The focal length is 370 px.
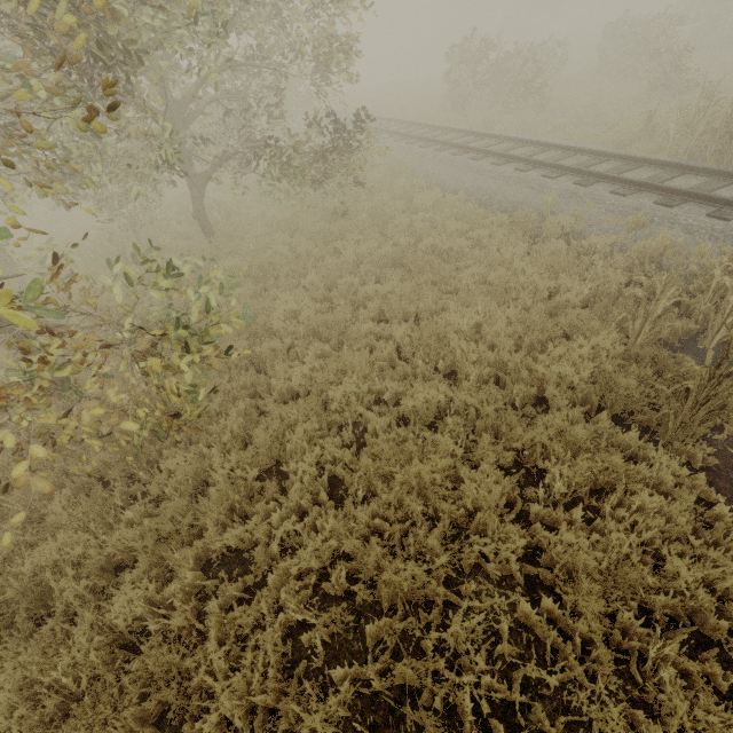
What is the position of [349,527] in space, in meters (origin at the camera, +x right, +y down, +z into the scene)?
(-0.18, 1.77, 4.02)

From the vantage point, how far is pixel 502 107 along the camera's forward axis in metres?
18.2

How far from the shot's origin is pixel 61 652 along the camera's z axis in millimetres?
3107

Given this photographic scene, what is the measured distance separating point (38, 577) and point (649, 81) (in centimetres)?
2520

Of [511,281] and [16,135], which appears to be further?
[511,281]

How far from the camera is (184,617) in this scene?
11.8 feet

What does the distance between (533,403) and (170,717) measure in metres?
5.11

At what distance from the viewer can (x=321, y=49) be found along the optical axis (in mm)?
8219

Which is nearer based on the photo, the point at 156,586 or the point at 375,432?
the point at 156,586

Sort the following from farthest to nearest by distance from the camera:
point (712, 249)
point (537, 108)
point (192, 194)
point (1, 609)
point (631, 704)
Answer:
point (537, 108)
point (192, 194)
point (712, 249)
point (1, 609)
point (631, 704)

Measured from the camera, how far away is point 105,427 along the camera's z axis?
337 cm

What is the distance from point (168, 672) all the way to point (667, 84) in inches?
995

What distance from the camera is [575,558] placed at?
3.31 m

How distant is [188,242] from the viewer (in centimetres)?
1101

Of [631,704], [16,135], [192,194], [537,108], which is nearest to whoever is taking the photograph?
[16,135]

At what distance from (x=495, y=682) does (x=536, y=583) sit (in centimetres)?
99

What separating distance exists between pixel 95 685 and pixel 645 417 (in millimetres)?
6304

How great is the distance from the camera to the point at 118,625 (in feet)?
11.5

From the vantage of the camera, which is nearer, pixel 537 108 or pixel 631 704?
pixel 631 704

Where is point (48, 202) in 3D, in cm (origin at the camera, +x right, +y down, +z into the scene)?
(-1327, -686, 1530)

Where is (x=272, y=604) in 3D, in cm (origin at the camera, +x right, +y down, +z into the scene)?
(-93, 235, 362)

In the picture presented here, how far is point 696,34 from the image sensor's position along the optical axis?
23.2 metres
